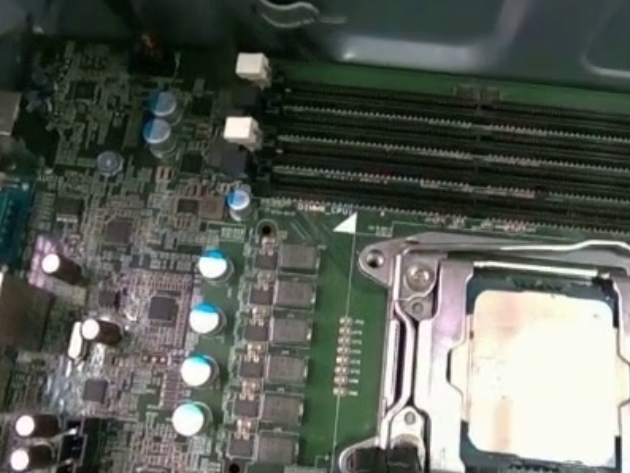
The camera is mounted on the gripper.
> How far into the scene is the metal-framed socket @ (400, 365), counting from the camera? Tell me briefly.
The distance between the lens and the metal-framed socket @ (400, 365) is 17.2 cm.
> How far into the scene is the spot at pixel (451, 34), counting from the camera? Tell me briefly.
The distance between the lens and the spot at pixel (451, 34) is 18.7 cm.
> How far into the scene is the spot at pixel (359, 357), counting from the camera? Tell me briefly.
The distance between the lens and the spot at pixel (359, 357) is 17.6 cm.
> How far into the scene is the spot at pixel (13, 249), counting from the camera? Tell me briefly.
The distance between the lens and the spot at pixel (13, 249) is 18.5 cm.
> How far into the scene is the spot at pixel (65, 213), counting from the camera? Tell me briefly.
The distance between the lens and the spot at pixel (65, 213) is 19.0 cm.
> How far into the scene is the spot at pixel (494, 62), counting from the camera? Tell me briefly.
The distance between the lens and the spot at pixel (494, 62) is 19.5 cm.
